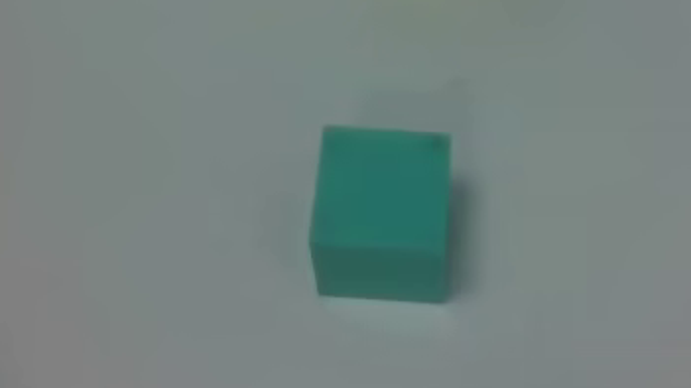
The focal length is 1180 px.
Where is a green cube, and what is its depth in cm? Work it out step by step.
Pixel: (382, 209)
Edges: (379, 297), (382, 128)
Size in the image = sqrt((382 - 379)^2 + (297 - 128)^2) = 169 px
Actual size: about 5.2 cm
Distance = focal length * actual size / size in the image = 1180 * 5.2 / 169 = 36.3 cm
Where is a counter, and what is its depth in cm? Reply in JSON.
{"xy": [668, 58], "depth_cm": 42.7}
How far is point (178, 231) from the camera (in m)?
0.394
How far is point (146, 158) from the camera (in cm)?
41.3
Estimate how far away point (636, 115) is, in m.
0.412
